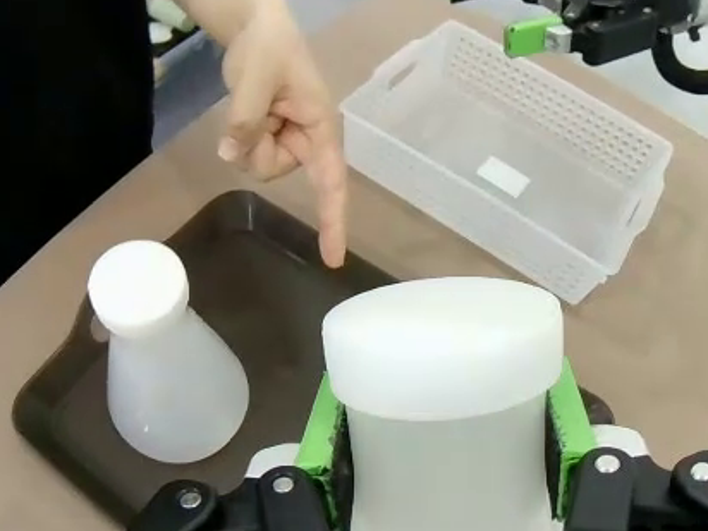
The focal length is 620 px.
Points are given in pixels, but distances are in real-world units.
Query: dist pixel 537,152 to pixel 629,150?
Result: 4.1 inches
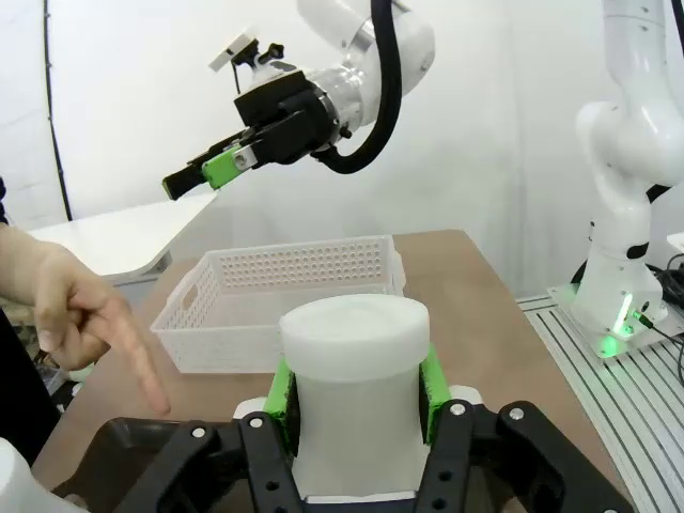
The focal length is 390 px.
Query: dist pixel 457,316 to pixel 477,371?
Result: 4.2 inches
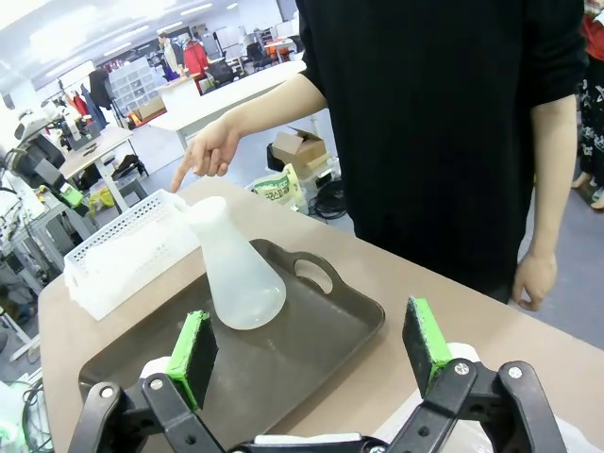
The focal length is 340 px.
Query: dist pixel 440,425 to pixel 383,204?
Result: 17.9 inches
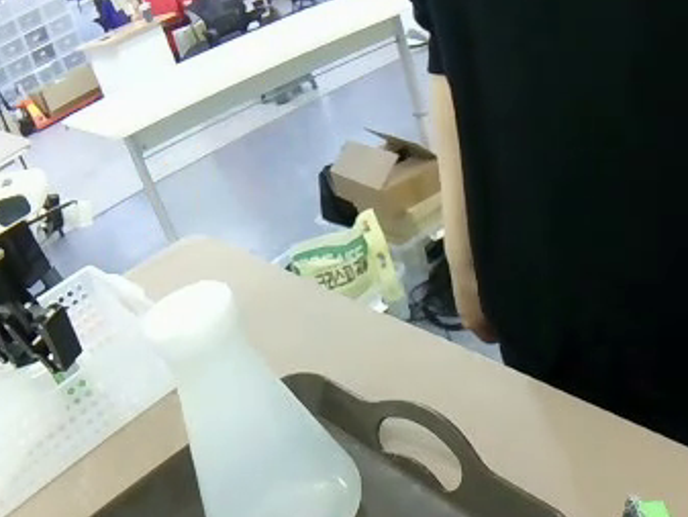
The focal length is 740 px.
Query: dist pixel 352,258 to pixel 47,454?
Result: 59.6 inches
